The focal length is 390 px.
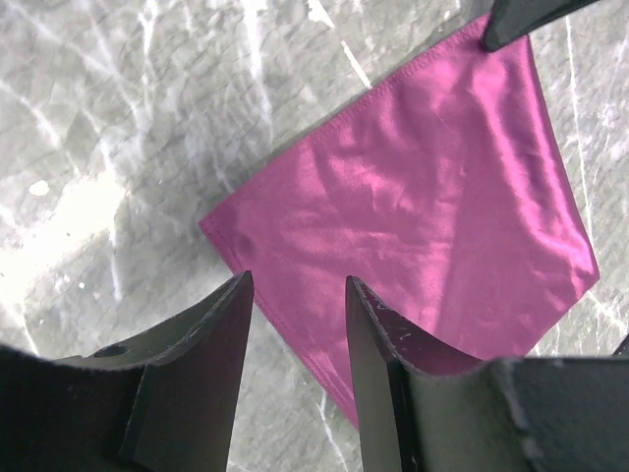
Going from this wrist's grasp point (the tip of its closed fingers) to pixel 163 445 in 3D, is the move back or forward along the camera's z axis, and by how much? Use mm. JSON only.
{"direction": "back", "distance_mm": 81}

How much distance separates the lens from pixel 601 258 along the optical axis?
1.170 ft

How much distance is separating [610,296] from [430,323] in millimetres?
218

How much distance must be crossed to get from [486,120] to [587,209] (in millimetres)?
144

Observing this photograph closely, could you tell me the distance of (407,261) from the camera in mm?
271

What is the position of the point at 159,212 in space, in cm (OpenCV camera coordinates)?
(-8.2, -1.4, 20.5)

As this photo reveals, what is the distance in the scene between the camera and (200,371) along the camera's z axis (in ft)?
0.279

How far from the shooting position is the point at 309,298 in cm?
24.6

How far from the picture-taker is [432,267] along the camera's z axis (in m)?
0.280

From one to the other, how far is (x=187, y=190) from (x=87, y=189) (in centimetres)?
4.8

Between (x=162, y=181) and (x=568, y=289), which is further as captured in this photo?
(x=568, y=289)

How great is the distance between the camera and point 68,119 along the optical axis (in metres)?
0.184

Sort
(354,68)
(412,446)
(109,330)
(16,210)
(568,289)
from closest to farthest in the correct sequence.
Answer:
1. (412,446)
2. (16,210)
3. (109,330)
4. (354,68)
5. (568,289)

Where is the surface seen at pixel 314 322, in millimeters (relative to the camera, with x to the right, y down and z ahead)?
(1, 54, 250)

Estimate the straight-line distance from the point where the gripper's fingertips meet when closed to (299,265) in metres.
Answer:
0.091

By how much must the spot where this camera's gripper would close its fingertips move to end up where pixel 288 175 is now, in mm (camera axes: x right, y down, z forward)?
(-9, -55, 80)

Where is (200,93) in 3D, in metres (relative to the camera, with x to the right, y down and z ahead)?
(-0.060, -0.077, 0.205)

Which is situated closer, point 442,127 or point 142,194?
point 142,194

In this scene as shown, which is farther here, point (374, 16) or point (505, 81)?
point (505, 81)

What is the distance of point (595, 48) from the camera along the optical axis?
1.034ft

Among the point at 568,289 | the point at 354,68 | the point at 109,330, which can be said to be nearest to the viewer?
the point at 109,330

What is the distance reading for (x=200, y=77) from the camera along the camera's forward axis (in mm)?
204

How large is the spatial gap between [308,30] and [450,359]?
210 millimetres

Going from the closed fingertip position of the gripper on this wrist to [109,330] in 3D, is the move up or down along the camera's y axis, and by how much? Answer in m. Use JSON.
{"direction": "down", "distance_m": 0.032}

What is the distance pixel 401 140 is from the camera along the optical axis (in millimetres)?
256

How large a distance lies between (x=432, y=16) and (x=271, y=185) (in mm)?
158
